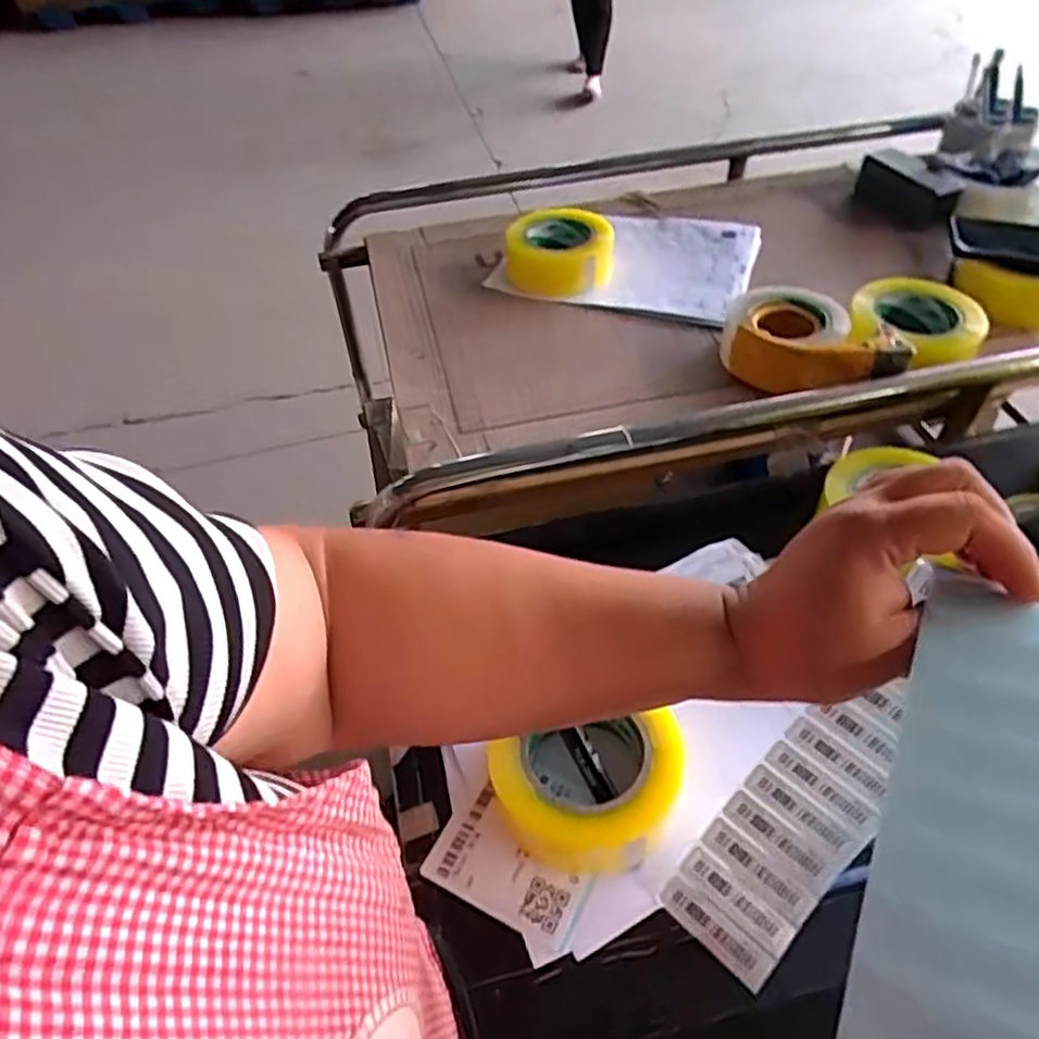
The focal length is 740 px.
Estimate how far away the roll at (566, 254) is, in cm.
89.6
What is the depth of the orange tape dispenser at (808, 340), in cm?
74.9
